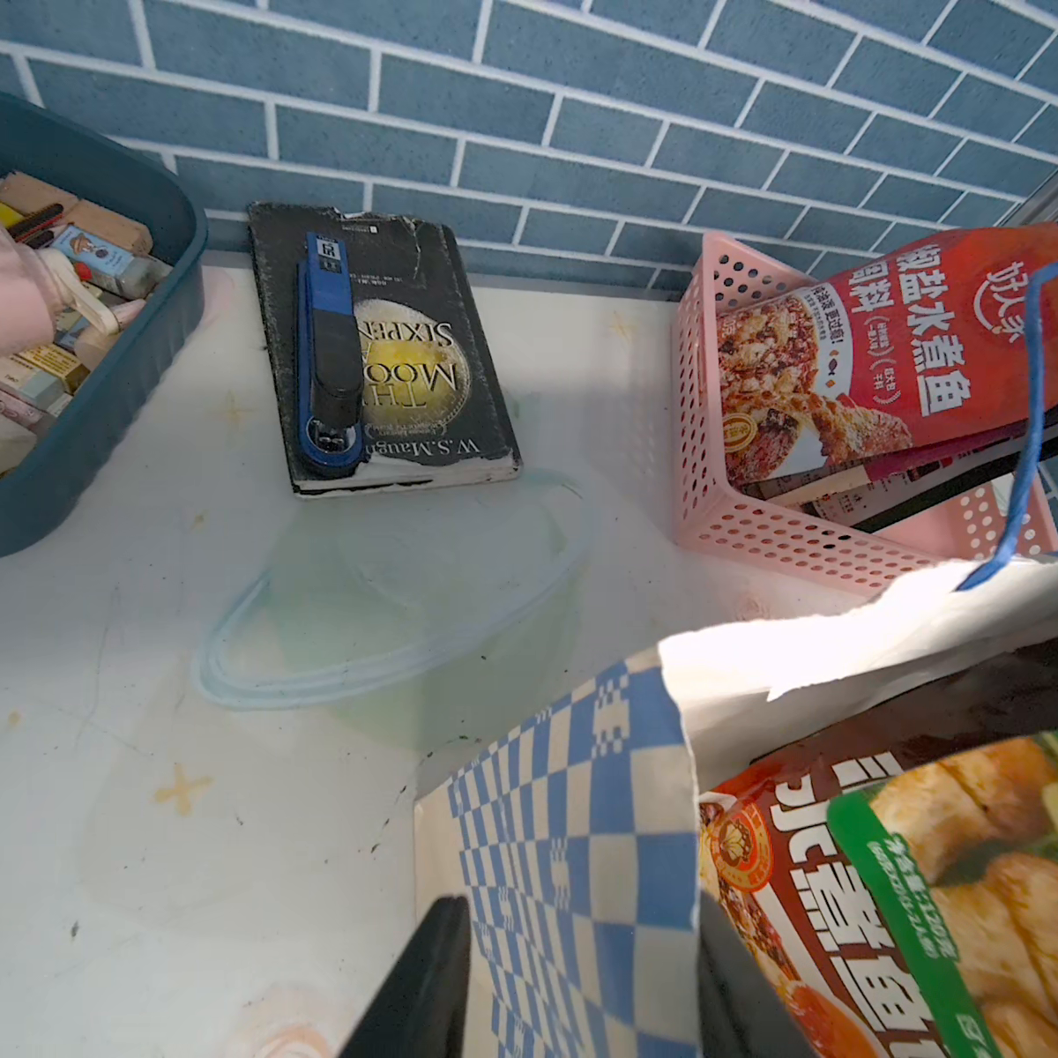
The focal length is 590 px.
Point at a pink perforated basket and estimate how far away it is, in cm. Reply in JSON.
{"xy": [723, 523], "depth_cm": 43.6}
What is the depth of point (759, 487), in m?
0.494
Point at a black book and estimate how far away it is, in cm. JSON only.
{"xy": [441, 435], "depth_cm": 40.0}
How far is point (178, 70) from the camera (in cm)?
34.2
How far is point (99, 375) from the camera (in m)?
0.290
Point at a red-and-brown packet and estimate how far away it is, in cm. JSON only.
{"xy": [882, 361], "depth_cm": 42.1}
